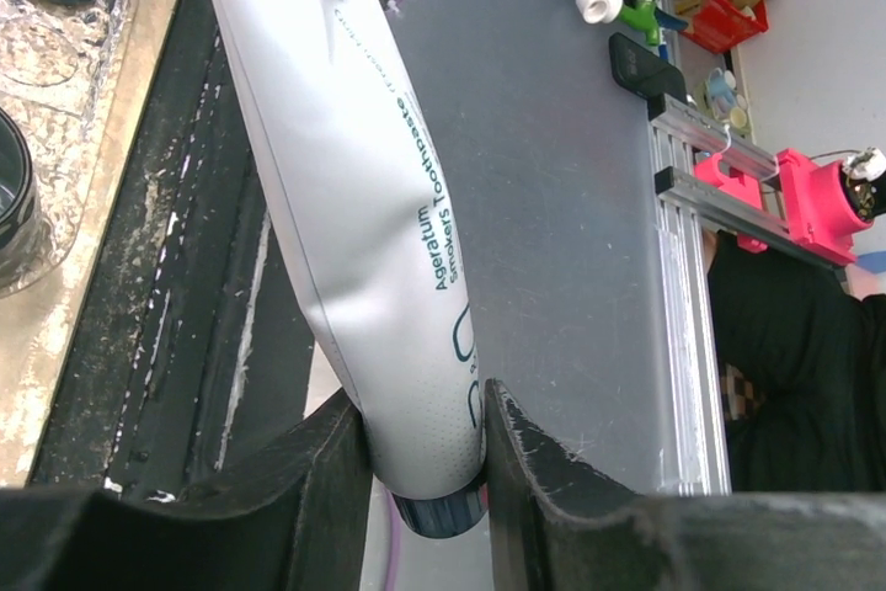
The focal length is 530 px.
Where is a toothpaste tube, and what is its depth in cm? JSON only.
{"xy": [347, 185], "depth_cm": 8.8}
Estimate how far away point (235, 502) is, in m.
0.06
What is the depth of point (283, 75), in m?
0.08
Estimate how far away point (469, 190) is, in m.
0.50
